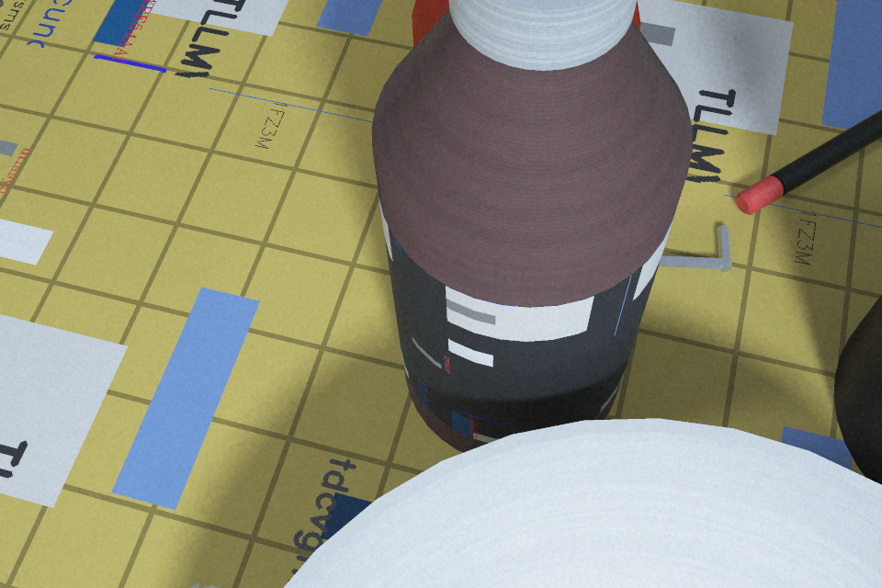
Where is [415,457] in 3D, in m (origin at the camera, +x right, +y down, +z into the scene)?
(-0.007, 0.044, 0.275)

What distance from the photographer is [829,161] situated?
310 mm

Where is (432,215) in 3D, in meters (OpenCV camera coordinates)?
(-0.002, -0.014, 0.181)

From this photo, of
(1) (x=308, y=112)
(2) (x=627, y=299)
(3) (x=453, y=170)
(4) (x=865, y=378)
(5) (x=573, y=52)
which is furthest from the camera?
(1) (x=308, y=112)

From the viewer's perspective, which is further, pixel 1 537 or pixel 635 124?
pixel 1 537

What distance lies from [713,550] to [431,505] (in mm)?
69

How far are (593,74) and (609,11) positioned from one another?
0.048 feet

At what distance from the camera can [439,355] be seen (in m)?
0.227

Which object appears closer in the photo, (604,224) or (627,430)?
(604,224)

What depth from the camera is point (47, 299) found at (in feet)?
0.990

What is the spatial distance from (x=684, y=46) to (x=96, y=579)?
244 millimetres

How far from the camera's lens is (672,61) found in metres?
0.338

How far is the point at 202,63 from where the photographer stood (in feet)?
1.127

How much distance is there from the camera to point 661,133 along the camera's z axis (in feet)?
0.587

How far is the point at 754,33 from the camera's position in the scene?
343 mm

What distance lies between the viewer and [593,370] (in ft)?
0.753

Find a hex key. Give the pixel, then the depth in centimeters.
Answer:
[706, 262], 29.8 centimeters

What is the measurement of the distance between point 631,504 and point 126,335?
153 mm
